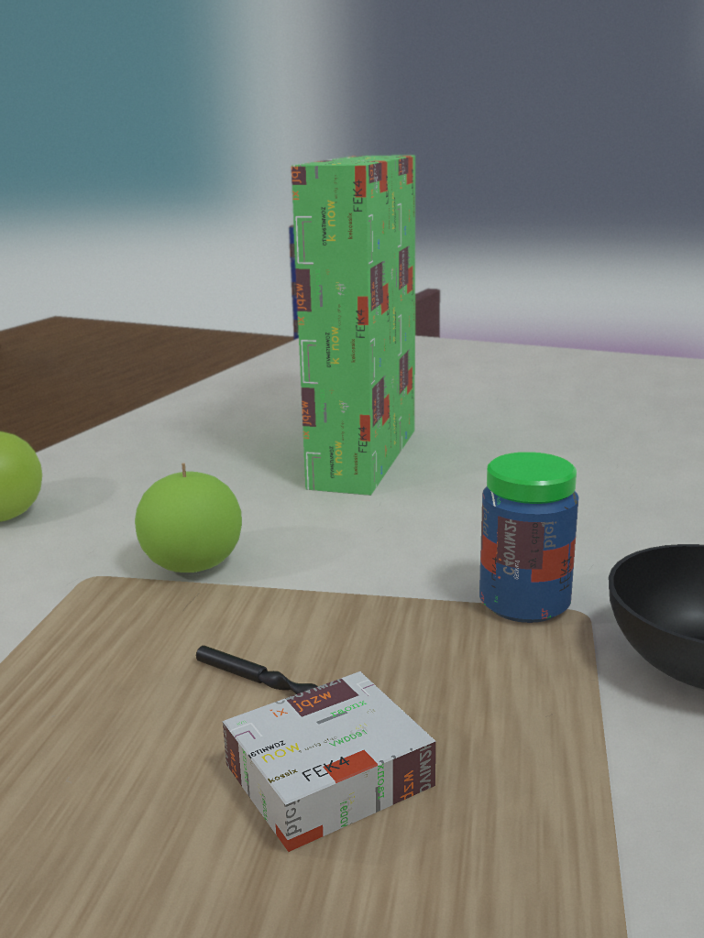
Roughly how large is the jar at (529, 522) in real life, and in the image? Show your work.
True size ≈ 11.0 cm
Endpoints: (525, 622), (532, 452)
Size in pixels = √((532 - 525)² + (622 - 452)²) = 170 px
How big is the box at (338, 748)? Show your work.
True size ≈ 8.7 cm
Endpoints: (245, 791), (409, 717)
Size in pixels = √((409 - 245)² + (791 - 717)²) = 180 px
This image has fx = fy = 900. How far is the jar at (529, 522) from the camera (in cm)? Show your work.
Distance = focal length · true size / size in pixels = 900 · 11.0 / 170 = 58.2 cm
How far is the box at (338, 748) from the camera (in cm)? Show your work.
Distance = focal length · true size / size in pixels = 900 · 8.7 / 180 = 43.5 cm
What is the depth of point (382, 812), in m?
0.426
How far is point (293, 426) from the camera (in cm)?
97.9
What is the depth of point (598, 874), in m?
0.389
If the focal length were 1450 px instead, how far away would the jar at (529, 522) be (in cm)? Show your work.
Distance = focal length · true size / size in pixels = 1450 · 11.0 / 170 = 93.8 cm
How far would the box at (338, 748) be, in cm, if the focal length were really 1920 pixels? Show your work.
Distance = focal length · true size / size in pixels = 1920 · 8.7 / 180 = 92.8 cm
